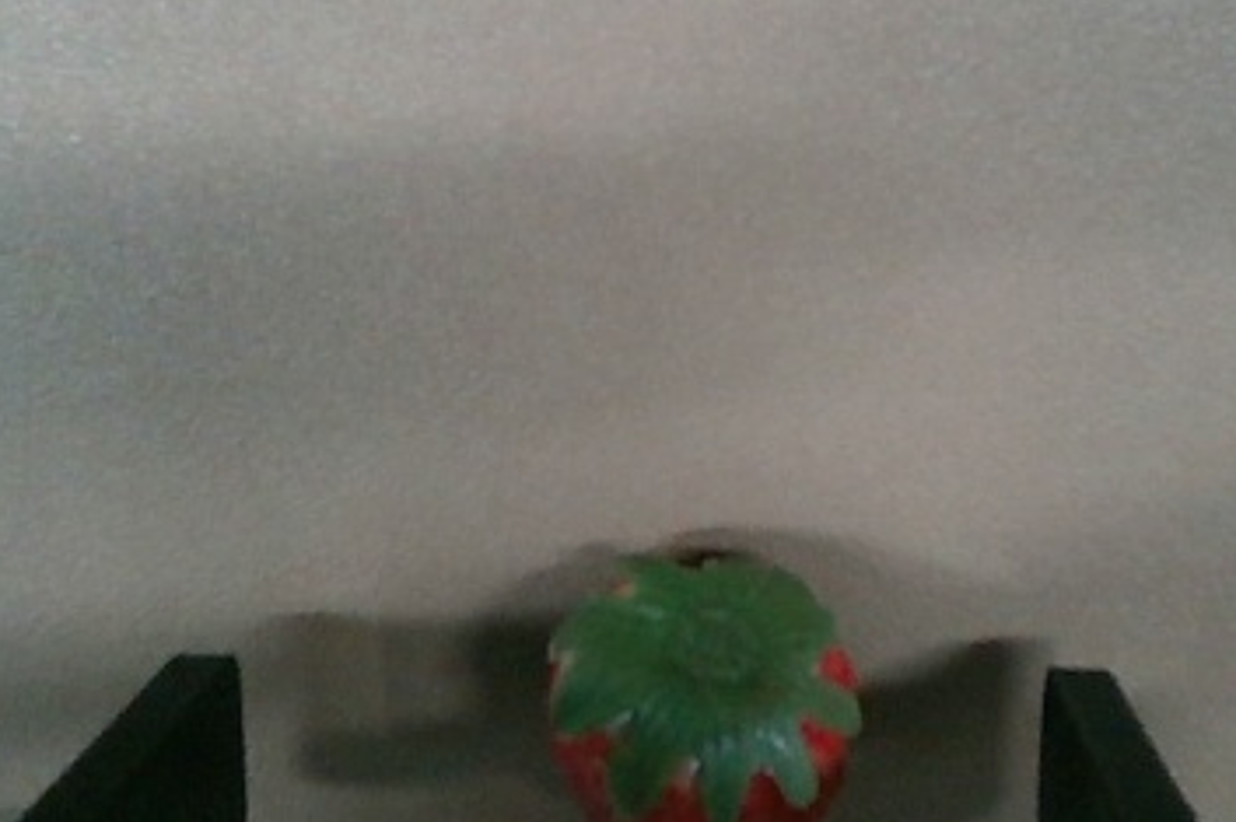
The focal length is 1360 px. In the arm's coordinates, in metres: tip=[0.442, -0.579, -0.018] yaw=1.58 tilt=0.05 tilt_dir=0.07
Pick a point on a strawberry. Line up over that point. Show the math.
Strawberry: pixel (705, 680)
Going straight down, the gripper lands at: (643, 744)
Offset right in the image ≈ 0.008 m
Offset up in the image ≈ 0.022 m
Image right, in the arm's axes = (cos(yaw), sin(yaw)) = (cos(1.58), sin(1.58)) = (-0.009, 1.000)
Image up, in the arm's axes = (-sin(yaw), cos(yaw)) = (-1.000, -0.009)
Move = offset right · image right + offset up · image up = 0.008 · (-0.009, 1.000) + 0.022 · (-1.000, -0.009) = (-0.022, 0.008) m
Target = tip + move = (0.442, -0.579) + (-0.022, 0.008) = (0.420, -0.571) m
Distance to move = √((-0.022)² + 0.008²) = 0.023 m
Already lined up (within 0.02 m)? 0.023 ≥ 0.02, so no
